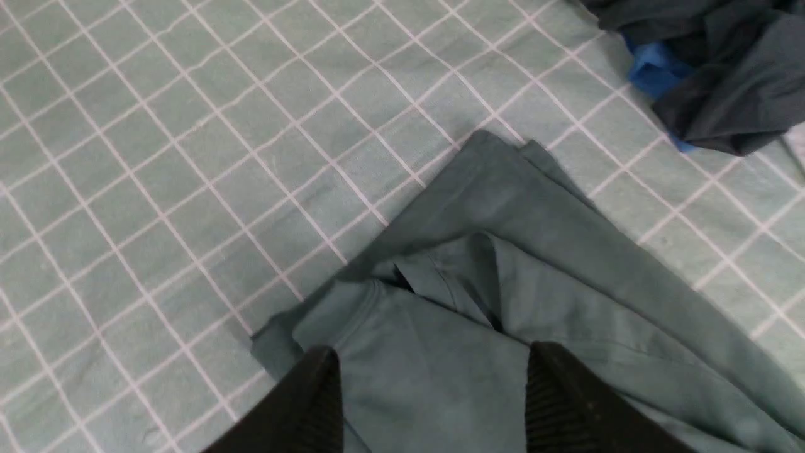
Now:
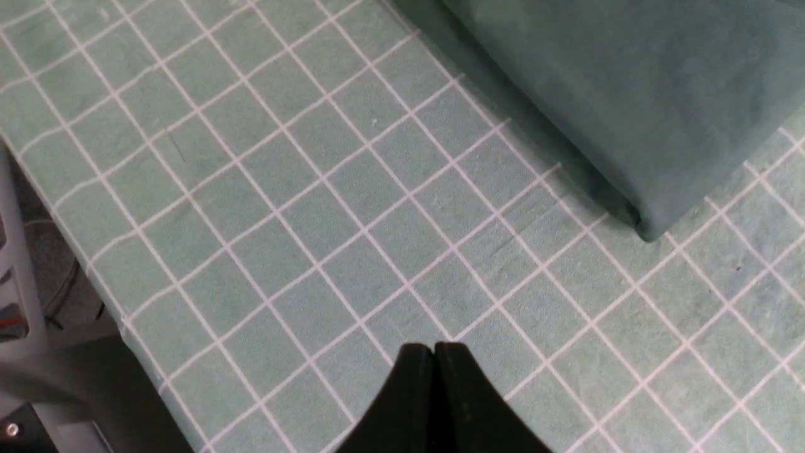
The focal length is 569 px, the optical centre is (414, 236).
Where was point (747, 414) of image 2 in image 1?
out of view
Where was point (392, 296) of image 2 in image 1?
out of view
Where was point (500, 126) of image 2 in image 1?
out of view
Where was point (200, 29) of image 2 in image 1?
out of view
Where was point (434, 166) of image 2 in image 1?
out of view
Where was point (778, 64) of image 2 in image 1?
out of view
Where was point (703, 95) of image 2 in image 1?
out of view
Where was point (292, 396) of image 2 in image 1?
out of view
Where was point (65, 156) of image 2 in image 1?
out of view
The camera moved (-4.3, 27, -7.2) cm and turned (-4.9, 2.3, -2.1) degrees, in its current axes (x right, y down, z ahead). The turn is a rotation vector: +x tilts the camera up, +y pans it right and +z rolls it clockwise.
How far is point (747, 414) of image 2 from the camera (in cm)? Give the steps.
Same point in image 1: out of view, so can't triangulate
Depth by eye ≈ 36.5 cm
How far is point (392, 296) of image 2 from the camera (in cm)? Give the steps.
Same point in image 1: out of view, so can't triangulate
Depth by eye ≈ 38.1 cm
